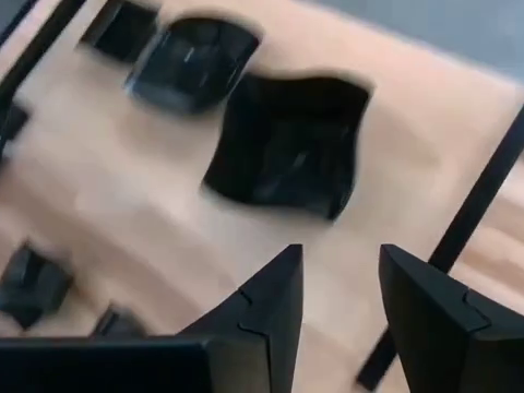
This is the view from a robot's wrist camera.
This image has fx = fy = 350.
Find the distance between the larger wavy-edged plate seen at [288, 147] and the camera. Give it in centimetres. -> I'd say 22.3 cm.
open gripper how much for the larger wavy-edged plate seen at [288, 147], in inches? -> 3.2 in
